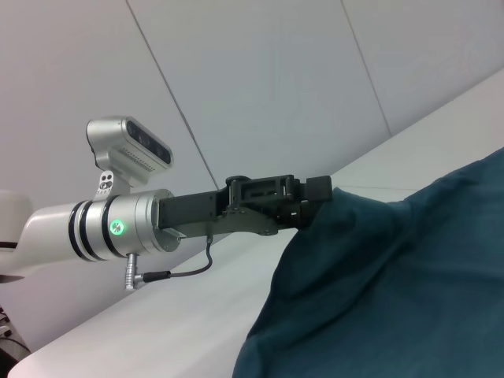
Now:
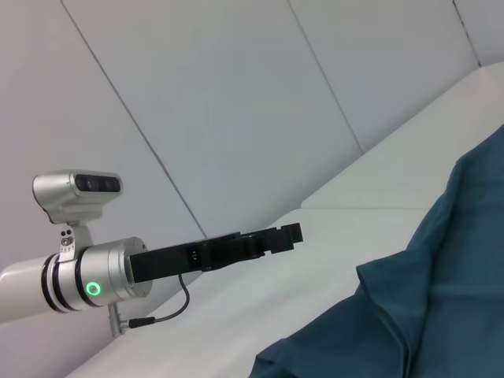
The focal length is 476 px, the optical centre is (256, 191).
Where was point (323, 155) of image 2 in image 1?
[350, 134]
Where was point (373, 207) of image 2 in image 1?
[399, 188]
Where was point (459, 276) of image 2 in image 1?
[487, 258]
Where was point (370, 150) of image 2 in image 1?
[399, 133]
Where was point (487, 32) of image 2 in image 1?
out of view
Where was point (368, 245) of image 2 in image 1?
hidden
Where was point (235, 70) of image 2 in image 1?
[271, 38]
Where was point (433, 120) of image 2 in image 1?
[468, 108]
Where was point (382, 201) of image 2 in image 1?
[409, 182]
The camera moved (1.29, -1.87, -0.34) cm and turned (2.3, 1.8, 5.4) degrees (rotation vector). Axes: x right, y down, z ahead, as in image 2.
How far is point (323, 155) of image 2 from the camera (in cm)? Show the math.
Same point in image 1: (350, 134)
Lens distortion: small
Corrected for the turn = (350, 134) rotated by (-2.3, -1.8, -5.4) degrees = (329, 146)
Shift in y = 146 − 155 = -9 px, too small to triangulate
Depth by eye ≈ 99.8 cm
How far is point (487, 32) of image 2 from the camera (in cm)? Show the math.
Same point in image 1: out of view, so can't triangulate
Depth by eye ≈ 107.6 cm
